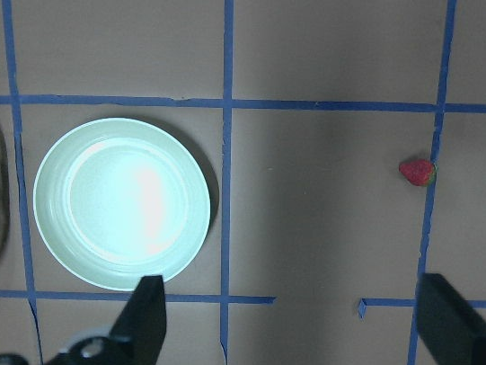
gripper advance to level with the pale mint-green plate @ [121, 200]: 0.323m
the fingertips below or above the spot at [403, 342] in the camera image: Above
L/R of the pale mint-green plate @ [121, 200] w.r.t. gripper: Left
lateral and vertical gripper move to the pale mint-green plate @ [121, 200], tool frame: Left: 0.179m, down: 0.048m
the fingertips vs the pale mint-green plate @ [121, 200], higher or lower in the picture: Lower
